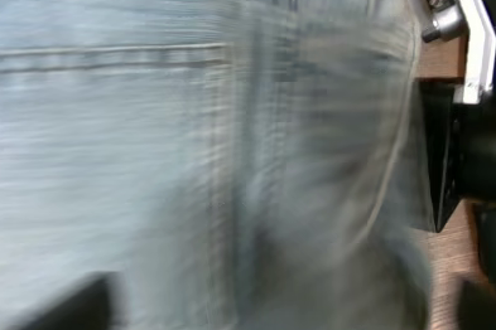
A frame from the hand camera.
Input: Tell me how much farther the gripper must advance to line up with the denim at pixel (x=148, y=95). In meters, please. No need to be exact. Use a full sentence.
Output: Looking down the gripper's axis, the fingertips are behind the denim at pixel (x=148, y=95) by 0.15 metres.
Input: Before grasping the denim at pixel (x=148, y=95), does the gripper need to go left? (Y/N)
Output: Y.
